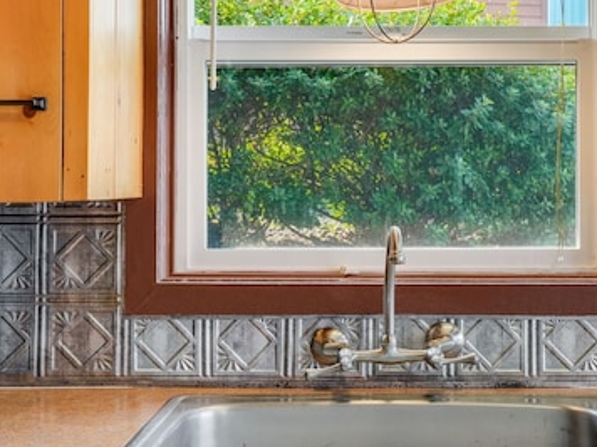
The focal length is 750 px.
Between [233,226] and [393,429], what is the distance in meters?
0.56

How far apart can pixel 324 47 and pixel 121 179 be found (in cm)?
52

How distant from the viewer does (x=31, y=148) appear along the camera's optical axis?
1334 millimetres

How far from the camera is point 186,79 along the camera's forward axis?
168 cm

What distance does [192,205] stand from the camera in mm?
1689

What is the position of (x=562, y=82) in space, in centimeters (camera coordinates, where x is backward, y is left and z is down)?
(-159, -58, -31)

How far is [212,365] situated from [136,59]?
66 centimetres

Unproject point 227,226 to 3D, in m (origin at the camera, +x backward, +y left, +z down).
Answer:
(-1.70, 0.16, 0.01)

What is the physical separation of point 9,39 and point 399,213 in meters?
0.84

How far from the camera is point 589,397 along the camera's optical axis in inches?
56.8

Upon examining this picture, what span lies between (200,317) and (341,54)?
2.11 ft

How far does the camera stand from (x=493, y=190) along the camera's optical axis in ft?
5.33

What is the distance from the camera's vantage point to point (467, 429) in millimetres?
1452

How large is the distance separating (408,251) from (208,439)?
1.84 feet

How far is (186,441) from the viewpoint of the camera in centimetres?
145

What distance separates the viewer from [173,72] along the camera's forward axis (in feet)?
5.43

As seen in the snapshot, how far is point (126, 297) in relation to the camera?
1626 millimetres

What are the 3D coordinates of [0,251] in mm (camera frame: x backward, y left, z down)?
(-1663, 621, 57)

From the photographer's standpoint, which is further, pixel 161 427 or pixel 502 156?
pixel 502 156

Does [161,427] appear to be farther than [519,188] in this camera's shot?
No
